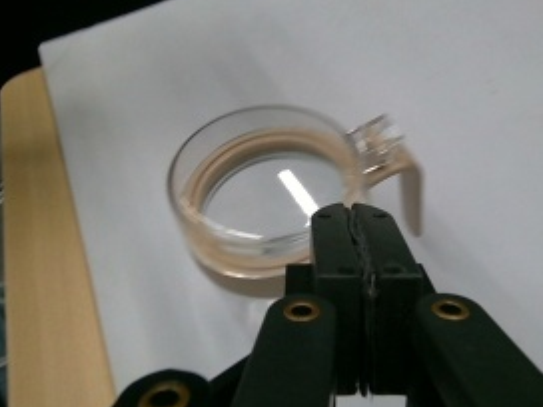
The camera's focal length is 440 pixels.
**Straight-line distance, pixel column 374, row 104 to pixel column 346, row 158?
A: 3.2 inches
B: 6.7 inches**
B

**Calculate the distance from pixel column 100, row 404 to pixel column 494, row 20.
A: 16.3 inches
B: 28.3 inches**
A

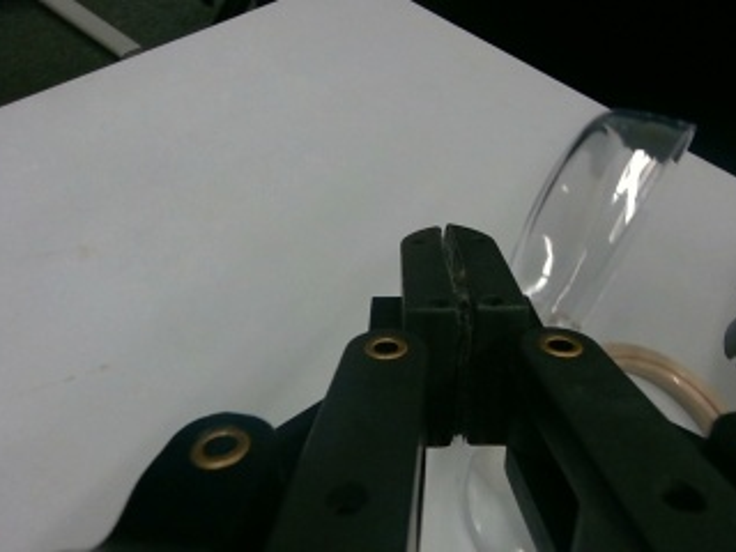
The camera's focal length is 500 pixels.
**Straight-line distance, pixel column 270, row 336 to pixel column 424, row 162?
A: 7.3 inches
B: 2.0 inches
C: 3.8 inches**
A

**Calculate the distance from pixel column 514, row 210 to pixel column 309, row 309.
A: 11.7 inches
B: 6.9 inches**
B

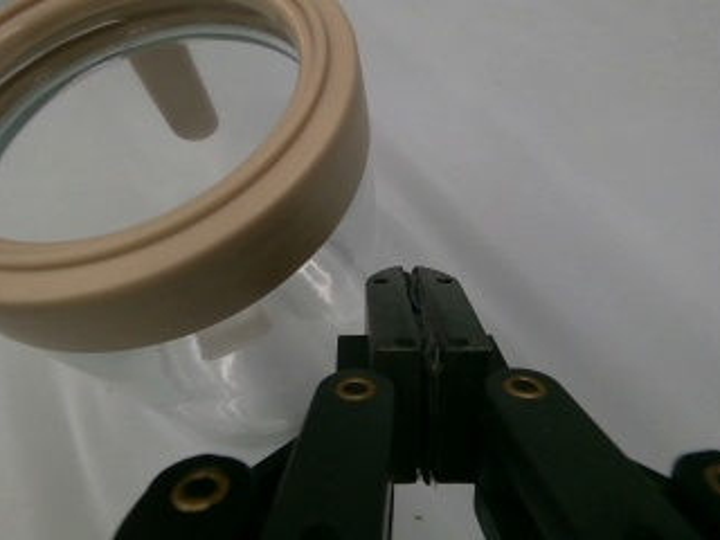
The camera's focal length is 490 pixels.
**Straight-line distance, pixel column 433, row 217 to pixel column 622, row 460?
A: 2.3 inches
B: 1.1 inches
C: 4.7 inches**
C

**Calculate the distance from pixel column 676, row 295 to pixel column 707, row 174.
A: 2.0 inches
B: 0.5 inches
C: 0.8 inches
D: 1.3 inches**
A

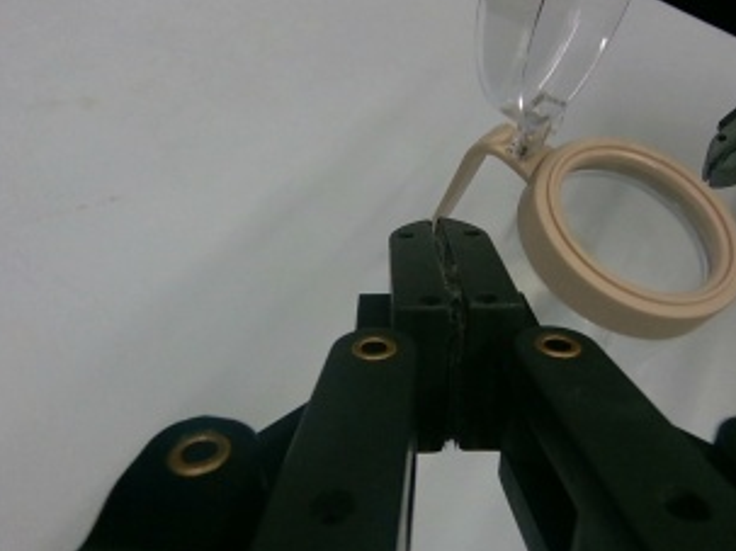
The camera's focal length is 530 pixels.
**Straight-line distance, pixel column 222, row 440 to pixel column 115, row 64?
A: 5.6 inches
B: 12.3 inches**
B

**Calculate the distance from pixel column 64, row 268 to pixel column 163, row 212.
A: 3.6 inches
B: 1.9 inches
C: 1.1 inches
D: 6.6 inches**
B

